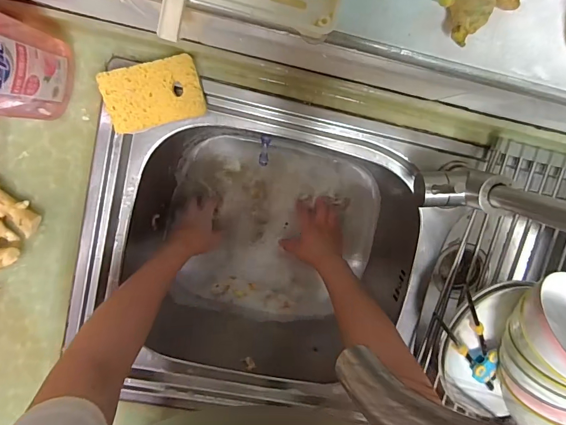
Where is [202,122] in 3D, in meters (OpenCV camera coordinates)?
(-0.103, -0.117, 0.464)

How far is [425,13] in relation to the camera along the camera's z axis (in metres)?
0.26

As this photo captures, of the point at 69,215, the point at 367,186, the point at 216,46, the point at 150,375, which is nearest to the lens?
the point at 216,46

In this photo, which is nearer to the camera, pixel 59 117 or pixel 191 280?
pixel 59 117

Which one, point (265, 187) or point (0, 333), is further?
point (265, 187)

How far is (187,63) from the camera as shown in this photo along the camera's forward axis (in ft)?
1.32

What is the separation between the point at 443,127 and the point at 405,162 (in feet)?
0.22

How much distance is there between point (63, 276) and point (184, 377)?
0.693ft

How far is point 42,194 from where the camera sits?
0.45m

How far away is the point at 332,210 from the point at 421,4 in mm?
413

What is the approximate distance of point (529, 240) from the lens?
712mm

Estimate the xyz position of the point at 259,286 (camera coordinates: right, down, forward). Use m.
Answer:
(-0.042, 0.136, 0.691)

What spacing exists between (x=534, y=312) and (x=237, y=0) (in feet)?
1.32

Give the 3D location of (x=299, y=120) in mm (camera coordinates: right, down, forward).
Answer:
(22, -124, 475)

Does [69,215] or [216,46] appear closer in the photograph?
[216,46]

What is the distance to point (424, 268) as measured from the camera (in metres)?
0.50

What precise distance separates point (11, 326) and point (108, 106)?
0.998ft

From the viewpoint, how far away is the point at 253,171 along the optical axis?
643mm

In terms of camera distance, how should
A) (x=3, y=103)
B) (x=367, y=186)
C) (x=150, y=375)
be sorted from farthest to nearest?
(x=367, y=186) → (x=150, y=375) → (x=3, y=103)

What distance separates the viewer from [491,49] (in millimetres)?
265

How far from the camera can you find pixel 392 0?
0.826 feet

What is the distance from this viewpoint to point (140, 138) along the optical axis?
18.03 inches

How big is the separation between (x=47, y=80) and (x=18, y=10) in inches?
4.11
